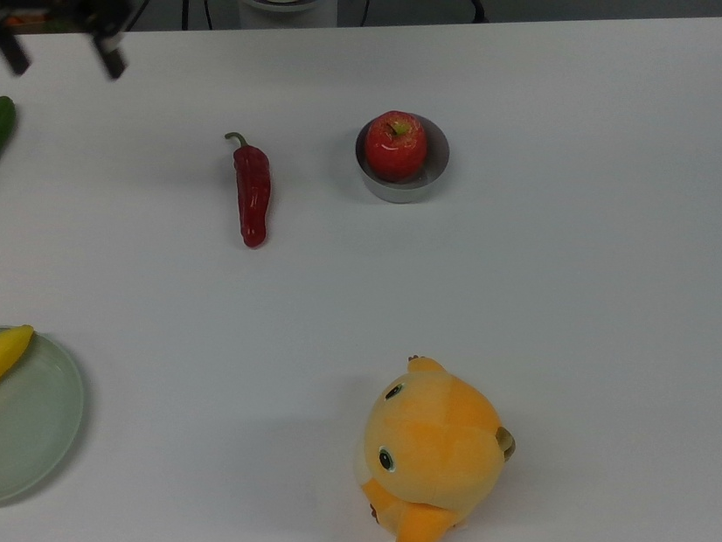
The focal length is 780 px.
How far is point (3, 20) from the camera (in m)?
0.62
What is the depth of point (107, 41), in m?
0.59
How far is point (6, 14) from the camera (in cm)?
62.1
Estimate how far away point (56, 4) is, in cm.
56.6
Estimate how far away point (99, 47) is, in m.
0.60
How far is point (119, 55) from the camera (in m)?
0.61
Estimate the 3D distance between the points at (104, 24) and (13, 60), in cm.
10.6
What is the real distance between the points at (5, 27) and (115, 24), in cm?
11.7
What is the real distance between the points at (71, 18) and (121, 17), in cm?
3.8
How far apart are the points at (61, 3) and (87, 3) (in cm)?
2.7
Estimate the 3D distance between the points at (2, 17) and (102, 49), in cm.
9.5
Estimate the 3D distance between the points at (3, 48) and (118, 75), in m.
0.10
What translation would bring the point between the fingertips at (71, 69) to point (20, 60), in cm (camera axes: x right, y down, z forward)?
-4.3, -0.8, 0.4
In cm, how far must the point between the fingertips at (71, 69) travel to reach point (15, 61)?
4.6
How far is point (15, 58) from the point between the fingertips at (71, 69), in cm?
4.6
